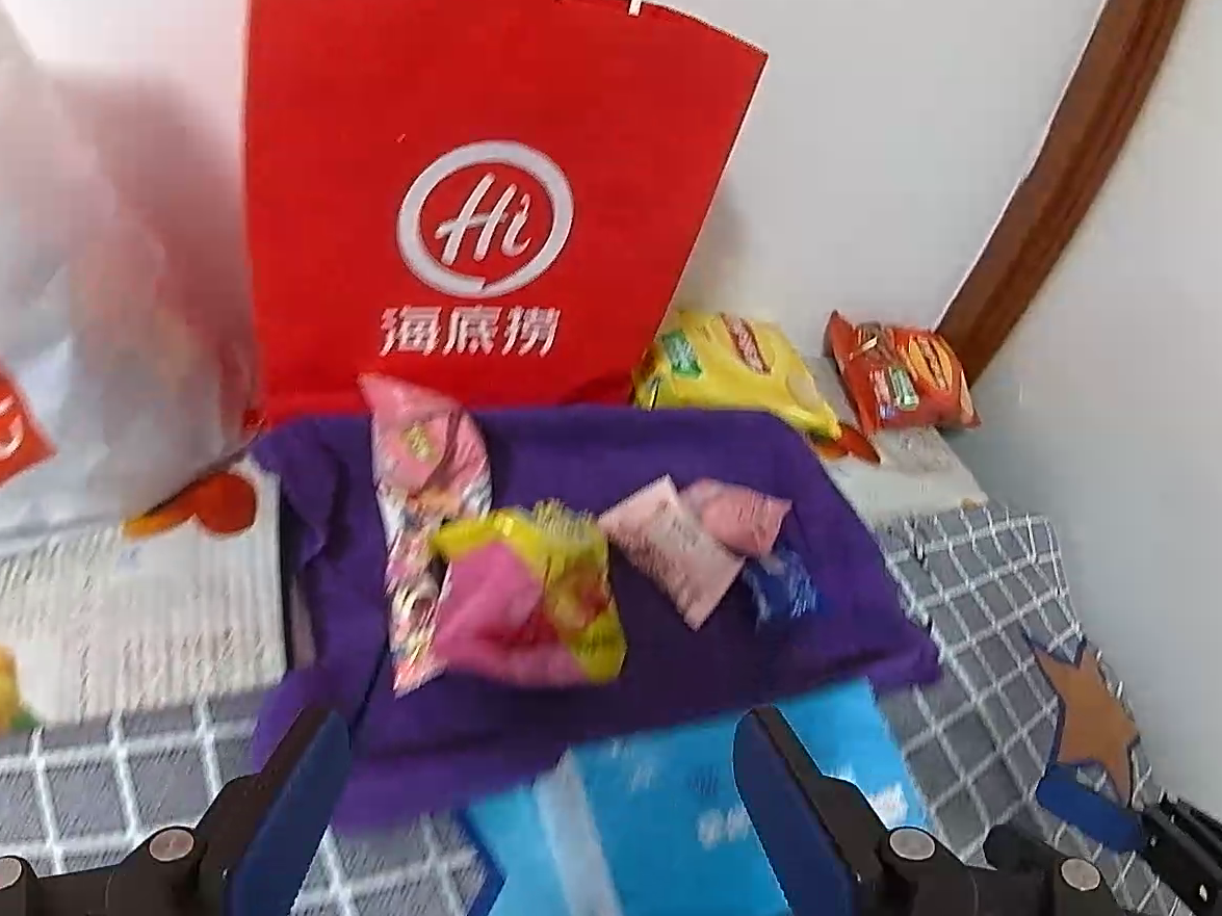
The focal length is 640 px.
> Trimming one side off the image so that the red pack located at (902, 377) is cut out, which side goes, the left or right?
right
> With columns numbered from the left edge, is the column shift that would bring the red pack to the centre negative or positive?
negative
